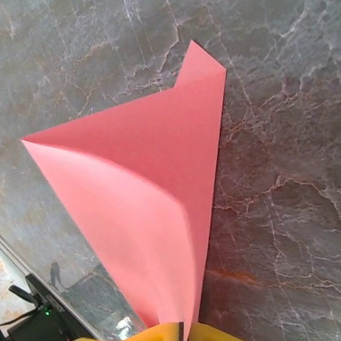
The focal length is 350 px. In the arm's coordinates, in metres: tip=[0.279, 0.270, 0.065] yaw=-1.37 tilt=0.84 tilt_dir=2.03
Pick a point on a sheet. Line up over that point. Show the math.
Sheet: pixel (148, 176)
Going straight down, the gripper lands at: (290, 254)
Offset right in the image ≈ -0.041 m
Offset up in the image ≈ 0.024 m
Image right, in the arm's axes = (cos(yaw), sin(yaw)) = (cos(-1.37), sin(-1.37)) = (0.199, -0.980)
Image up, in the arm's axes = (-sin(yaw), cos(yaw)) = (0.980, 0.199)
Move = offset right · image right + offset up · image up = -0.041 · (0.199, -0.980) + 0.024 · (0.980, 0.199) = (0.015, 0.045) m
New position = tip + move = (0.279, 0.270) + (0.015, 0.045) = (0.294, 0.315) m
Distance to move = √(0.015² + 0.045²) = 0.047 m
Lined up to begin with (within 0.02 m)? 0.047 ≥ 0.02, so no
